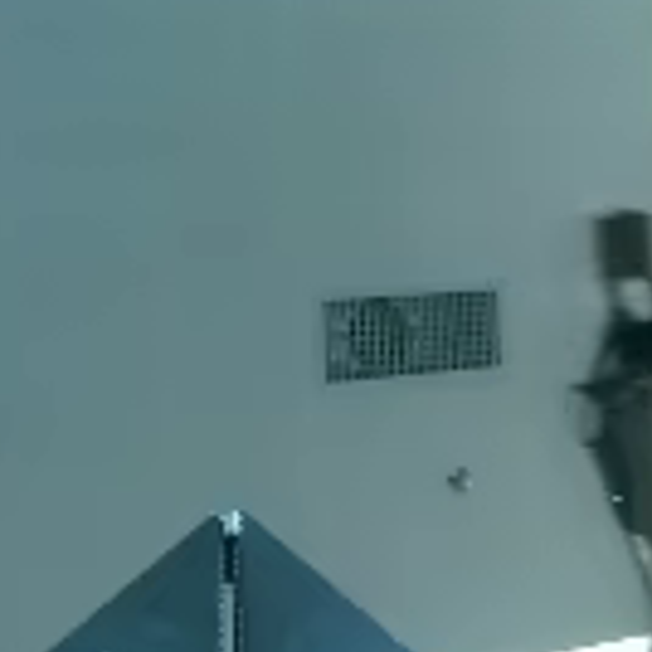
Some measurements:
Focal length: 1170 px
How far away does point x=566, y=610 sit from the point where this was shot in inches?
18.4 inches
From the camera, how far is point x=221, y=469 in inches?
15.9 inches
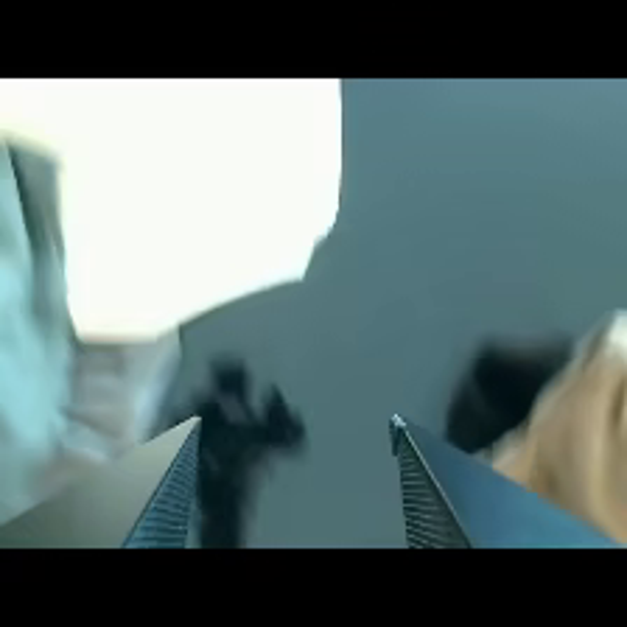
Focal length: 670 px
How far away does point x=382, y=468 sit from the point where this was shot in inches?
15.9 inches
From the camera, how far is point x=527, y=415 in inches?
16.2 inches
